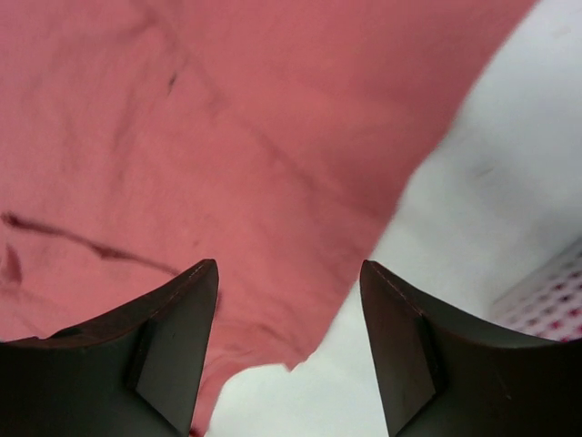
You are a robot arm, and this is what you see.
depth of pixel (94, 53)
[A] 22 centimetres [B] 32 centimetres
[A]

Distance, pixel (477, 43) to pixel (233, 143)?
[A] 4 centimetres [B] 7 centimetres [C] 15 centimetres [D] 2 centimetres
[C]

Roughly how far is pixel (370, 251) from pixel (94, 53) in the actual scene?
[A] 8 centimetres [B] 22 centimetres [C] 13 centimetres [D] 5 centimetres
[B]

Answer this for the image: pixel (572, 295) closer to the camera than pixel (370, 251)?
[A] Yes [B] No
[A]

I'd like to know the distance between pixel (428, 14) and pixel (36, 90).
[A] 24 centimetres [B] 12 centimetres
[A]

